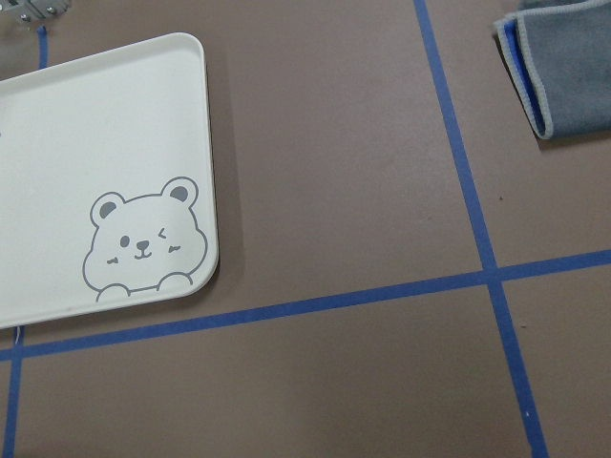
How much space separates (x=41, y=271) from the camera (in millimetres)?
394

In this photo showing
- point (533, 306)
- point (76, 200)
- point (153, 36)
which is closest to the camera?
point (533, 306)

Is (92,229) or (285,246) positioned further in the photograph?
(92,229)

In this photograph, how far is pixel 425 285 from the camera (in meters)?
0.324

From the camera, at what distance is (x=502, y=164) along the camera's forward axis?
0.341 meters

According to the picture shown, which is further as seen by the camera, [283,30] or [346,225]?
[283,30]

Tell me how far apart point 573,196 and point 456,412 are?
0.177m

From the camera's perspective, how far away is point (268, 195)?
14.71 inches

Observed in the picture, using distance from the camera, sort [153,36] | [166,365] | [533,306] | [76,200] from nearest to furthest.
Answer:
[533,306] → [166,365] → [76,200] → [153,36]

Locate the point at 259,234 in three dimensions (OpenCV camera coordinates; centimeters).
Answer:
(-3.9, 0.5, 36.4)

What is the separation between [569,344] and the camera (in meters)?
0.294

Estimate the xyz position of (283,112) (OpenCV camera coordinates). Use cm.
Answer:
(-2.1, -10.4, 39.6)

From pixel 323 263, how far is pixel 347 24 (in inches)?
9.04

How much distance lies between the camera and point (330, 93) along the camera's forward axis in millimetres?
392

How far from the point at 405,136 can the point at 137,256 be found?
247 millimetres

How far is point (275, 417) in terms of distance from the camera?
31.8 cm

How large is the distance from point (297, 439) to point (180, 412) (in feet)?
0.300

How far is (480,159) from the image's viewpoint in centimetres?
34.5

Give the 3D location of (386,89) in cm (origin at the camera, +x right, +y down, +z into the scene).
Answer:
(6.9, -12.0, 38.2)

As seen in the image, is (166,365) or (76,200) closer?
(166,365)

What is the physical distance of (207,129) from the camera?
0.397 meters

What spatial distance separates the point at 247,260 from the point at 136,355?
0.117m

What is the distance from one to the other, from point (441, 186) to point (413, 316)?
10.4cm
